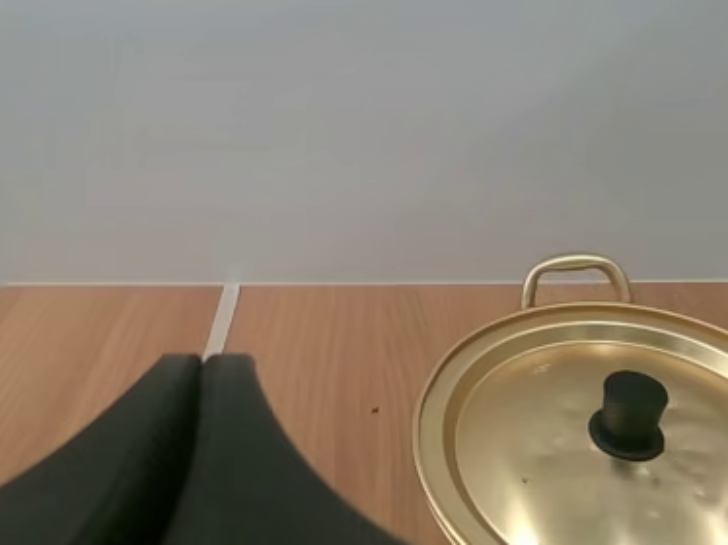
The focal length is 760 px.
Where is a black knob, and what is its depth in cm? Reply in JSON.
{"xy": [631, 415], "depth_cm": 27.8}
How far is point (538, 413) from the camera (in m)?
0.312
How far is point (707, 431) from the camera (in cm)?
29.5
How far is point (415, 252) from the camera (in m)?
0.508
